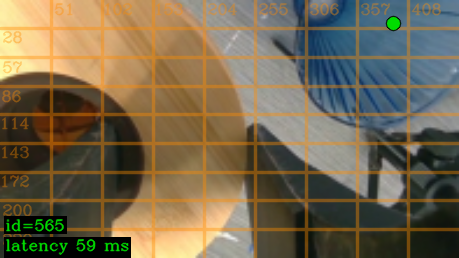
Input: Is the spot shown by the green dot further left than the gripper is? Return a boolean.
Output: false
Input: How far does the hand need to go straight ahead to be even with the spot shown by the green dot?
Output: approximately 97 mm
